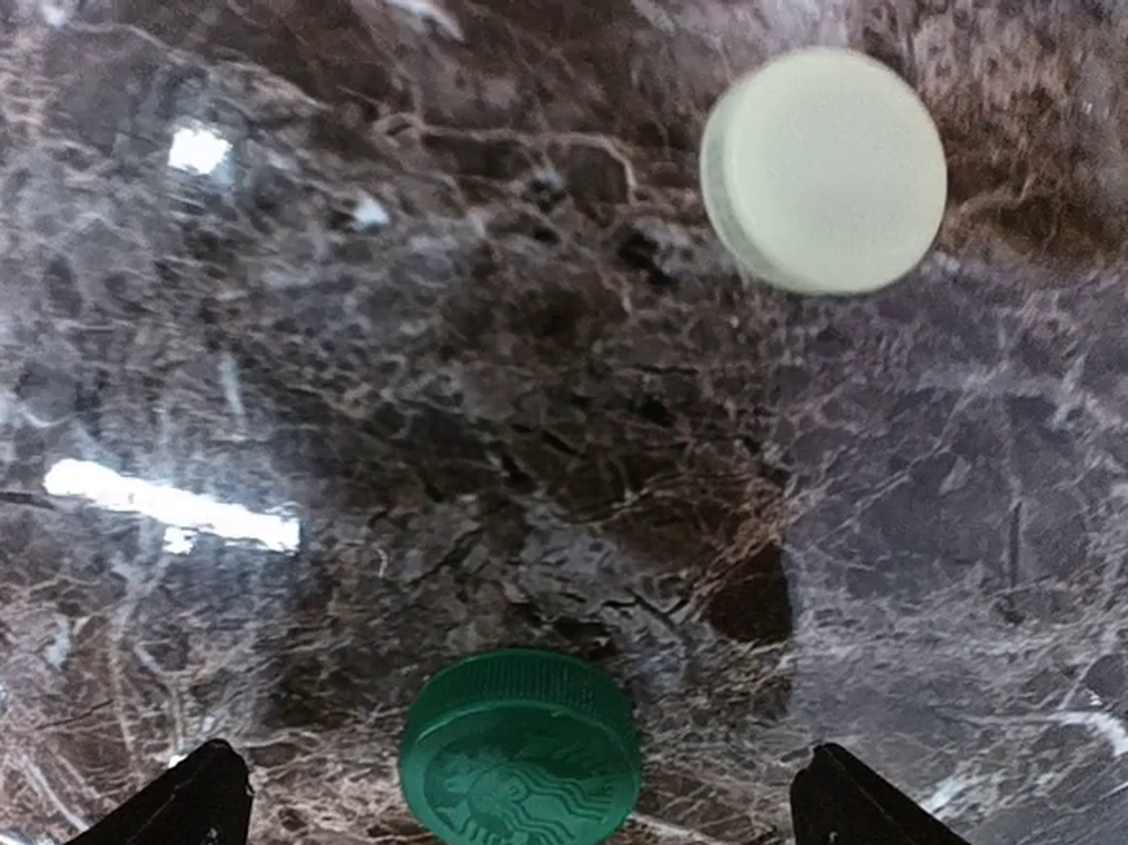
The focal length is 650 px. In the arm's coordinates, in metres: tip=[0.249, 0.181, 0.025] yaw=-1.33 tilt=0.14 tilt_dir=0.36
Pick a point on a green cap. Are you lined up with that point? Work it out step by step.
Green cap: at (522, 754)
Going straight down, the gripper lands at: (524, 790)
Error right in the image ≈ -0.001 m
Error up in the image ≈ 0.008 m
Image right, in the arm's axes = (cos(yaw), sin(yaw)) = (cos(-1.33), sin(-1.33)) = (0.238, -0.971)
Image up, in the arm's axes = (-sin(yaw), cos(yaw)) = (0.971, 0.238)
Move = error right × image right + error up × image up = -0.001 × (0.238, -0.971) + 0.008 × (0.971, 0.238) = (0.008, 0.003) m
Goal = tip + move = (0.249, 0.181) + (0.008, 0.003) = (0.257, 0.184) m
Length of the move = √(0.008² + 0.003²) = 0.009 m
Lined up (within 0.02 m)? 0.009 < 0.02, so yes
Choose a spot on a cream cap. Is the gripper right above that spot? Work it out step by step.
Cream cap: at (823, 168)
Going straight down, the gripper lands at: (524, 790)
Error right in the image ≈ 0.037 m
Error up in the image ≈ 0.091 m
Image right, in the arm's axes = (cos(yaw), sin(yaw)) = (cos(-1.33), sin(-1.33)) = (0.238, -0.971)
Image up, in the arm's axes = (-sin(yaw), cos(yaw)) = (0.971, 0.238)
Move = error right × image right + error up × image up = 0.037 × (0.238, -0.971) + 0.091 × (0.971, 0.238) = (0.097, -0.014) m
Goal = tip + move = (0.249, 0.181) + (0.097, -0.014) = (0.346, 0.167) m
Length of the move = √(0.097² + (-0.014)²) = 0.098 m
Lined up (within 0.02 m)? 0.098 ≥ 0.02, so no
